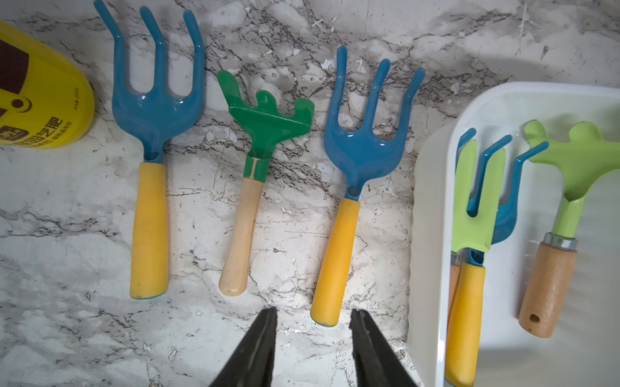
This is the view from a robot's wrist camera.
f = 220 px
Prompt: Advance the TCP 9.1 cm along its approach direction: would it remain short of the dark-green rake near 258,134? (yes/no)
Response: Yes

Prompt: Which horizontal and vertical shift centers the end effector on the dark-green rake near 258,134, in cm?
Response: 4.6 cm to the left and 4.9 cm up

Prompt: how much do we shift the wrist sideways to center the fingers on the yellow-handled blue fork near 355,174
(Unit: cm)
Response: 3.8 cm to the right

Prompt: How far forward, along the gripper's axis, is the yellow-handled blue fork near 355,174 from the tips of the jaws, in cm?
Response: 11.4 cm

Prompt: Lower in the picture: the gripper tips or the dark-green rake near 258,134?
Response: The gripper tips

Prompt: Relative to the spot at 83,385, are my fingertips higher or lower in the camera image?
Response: Higher

